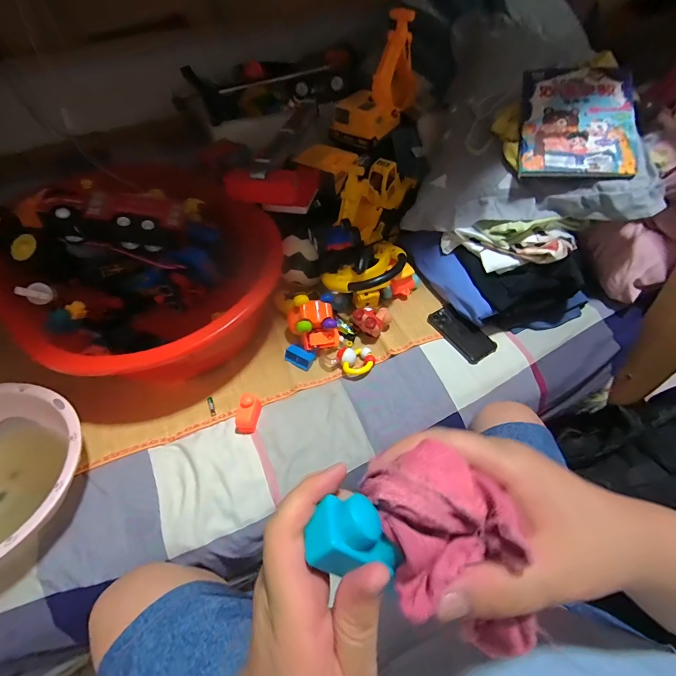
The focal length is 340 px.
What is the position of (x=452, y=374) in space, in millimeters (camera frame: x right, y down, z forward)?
(236, 75, 709)

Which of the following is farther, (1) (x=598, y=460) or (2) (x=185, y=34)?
(2) (x=185, y=34)

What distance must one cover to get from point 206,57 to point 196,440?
1.638 m

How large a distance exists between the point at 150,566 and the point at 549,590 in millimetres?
596

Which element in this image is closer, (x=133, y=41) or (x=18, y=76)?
(x=18, y=76)

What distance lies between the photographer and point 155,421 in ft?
2.425

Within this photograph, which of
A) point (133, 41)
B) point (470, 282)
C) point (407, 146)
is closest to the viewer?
point (470, 282)

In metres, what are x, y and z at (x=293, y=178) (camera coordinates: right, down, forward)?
(-0.120, -0.432, 0.932)

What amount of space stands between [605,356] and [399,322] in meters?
0.457

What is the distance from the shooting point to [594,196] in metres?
0.638

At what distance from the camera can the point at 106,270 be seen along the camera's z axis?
2.694 feet

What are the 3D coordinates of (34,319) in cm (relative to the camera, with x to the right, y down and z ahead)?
(-67.8, -4.1, 76.9)

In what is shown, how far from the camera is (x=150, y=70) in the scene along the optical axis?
148.0 centimetres

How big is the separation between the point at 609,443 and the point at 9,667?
49.73 inches

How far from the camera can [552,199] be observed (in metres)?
0.676

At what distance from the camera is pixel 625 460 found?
2.749 feet

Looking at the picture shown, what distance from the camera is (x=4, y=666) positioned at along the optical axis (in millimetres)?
536

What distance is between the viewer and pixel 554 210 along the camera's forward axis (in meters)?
0.687

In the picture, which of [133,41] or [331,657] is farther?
[133,41]

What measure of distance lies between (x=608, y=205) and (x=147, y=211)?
0.948 m

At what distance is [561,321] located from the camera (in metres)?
0.737

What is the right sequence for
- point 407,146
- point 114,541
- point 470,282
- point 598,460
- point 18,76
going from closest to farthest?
point 114,541 → point 470,282 → point 598,460 → point 407,146 → point 18,76

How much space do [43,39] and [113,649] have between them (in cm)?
182.0
